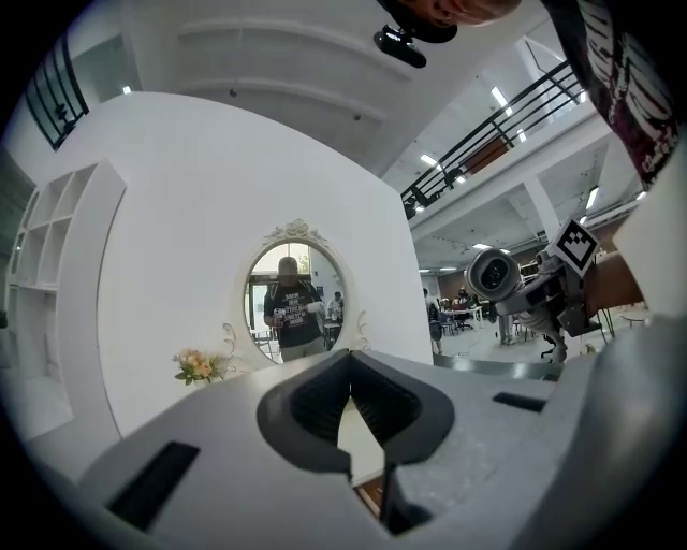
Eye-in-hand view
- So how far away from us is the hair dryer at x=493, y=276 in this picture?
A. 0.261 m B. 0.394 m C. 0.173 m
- C
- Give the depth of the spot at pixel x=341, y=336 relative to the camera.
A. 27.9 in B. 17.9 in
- A
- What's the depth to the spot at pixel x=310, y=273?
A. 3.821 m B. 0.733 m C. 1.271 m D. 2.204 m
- B
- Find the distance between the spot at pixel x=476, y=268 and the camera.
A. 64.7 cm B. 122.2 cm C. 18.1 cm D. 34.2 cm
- C
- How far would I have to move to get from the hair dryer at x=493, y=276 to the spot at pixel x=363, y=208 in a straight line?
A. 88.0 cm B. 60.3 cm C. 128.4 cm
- A
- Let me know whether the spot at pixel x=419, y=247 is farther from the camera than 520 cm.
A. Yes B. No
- B
